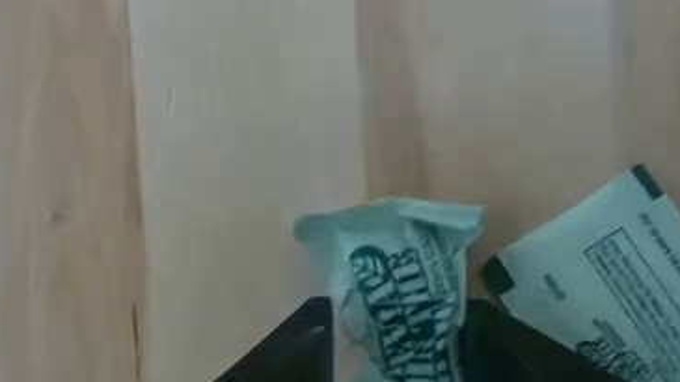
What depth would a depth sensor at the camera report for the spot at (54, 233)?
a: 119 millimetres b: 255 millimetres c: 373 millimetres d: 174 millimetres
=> a
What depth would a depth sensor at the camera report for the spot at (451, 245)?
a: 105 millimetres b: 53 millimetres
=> a
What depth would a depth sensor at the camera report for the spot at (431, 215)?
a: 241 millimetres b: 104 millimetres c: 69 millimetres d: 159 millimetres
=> b
